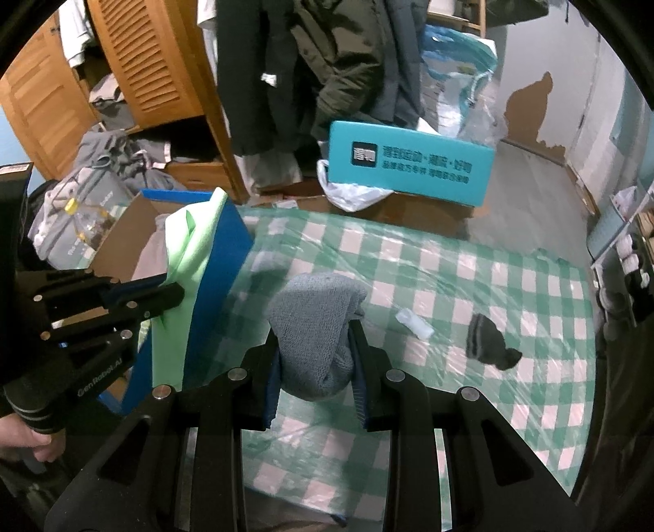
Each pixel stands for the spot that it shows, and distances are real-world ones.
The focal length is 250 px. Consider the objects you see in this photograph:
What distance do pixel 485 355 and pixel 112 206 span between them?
927mm

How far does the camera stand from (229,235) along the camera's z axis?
13.13 inches

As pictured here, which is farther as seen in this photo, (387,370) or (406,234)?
(406,234)

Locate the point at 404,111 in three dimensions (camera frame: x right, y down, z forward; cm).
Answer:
(17.7, -30.8, 42.0)

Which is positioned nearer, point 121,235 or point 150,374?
point 150,374

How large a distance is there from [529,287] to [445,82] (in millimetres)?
401

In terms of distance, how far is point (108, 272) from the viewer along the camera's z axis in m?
0.33

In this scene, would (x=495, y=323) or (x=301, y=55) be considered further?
(x=301, y=55)

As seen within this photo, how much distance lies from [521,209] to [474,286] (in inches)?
35.53

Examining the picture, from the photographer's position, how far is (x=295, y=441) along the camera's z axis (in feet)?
0.79

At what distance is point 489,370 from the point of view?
259mm

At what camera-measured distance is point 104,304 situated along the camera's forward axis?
0.390 ft

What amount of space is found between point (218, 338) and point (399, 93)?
0.55 meters

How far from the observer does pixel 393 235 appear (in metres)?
0.36

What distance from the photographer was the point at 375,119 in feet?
1.52

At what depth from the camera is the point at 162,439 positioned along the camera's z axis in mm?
45

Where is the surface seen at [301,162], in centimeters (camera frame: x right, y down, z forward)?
(-5.5, -37.0, 86.5)

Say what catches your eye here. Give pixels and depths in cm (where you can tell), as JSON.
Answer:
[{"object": "checked tablecloth", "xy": [496, 404]}, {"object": "dark knit hat", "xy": [489, 348], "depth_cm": 24.5}]
